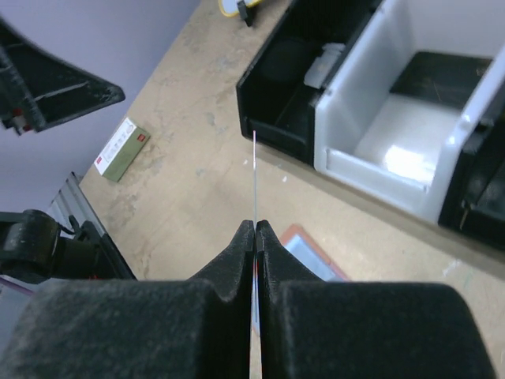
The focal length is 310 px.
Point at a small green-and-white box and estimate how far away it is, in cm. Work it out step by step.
Pixel: (122, 149)
Endpoints: (103, 175), (138, 126)
Apparent size = √((138 - 103)² + (175 - 126)²) = 60 px
Real size ≈ 11.2 cm
Distance = focal length · real size / apparent size = 310 · 11.2 / 60 = 57.9 cm
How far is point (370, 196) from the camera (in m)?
0.297
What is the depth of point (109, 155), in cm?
56.9
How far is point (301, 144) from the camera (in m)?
0.311
